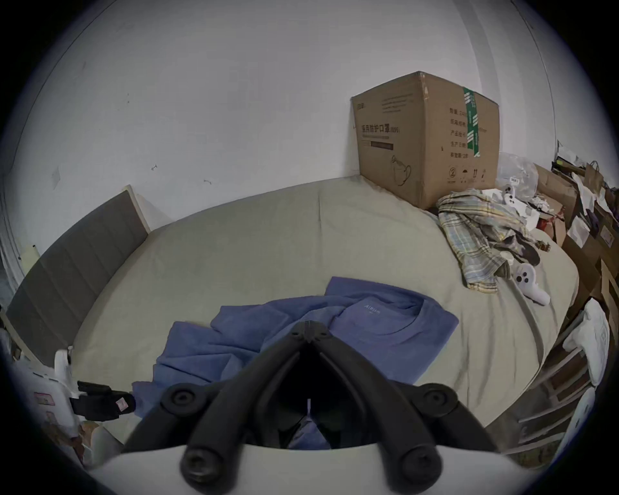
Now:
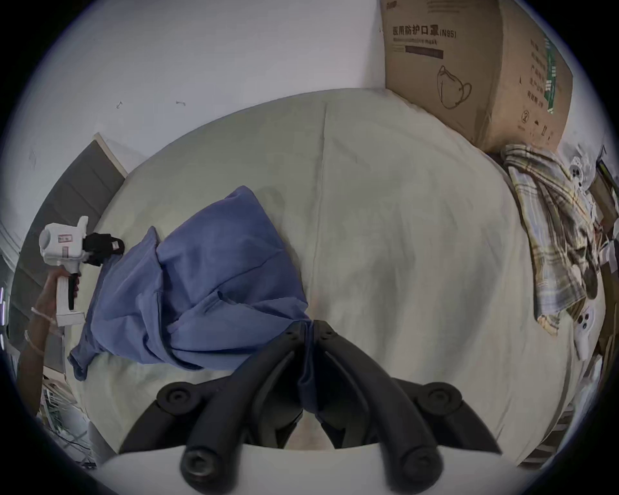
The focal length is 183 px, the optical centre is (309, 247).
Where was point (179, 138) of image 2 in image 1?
[202, 210]
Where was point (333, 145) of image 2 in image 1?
[326, 224]
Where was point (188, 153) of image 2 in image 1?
[221, 224]
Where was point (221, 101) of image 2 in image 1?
[239, 186]
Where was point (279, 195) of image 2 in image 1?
[300, 251]
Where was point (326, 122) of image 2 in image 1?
[320, 209]
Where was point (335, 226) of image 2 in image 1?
[331, 261]
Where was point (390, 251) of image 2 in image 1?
[358, 268]
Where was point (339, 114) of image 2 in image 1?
[328, 202]
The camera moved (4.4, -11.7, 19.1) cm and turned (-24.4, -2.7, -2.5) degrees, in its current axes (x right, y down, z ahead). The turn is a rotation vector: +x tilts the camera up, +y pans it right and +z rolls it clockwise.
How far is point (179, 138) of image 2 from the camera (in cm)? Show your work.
Same point in image 1: (202, 210)
Lens distortion: too large to triangulate
Depth by eye ≈ 64.9 cm
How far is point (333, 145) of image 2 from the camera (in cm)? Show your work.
Same point in image 1: (326, 224)
Lens distortion: too large to triangulate
Depth by eye ≈ 29.4 cm
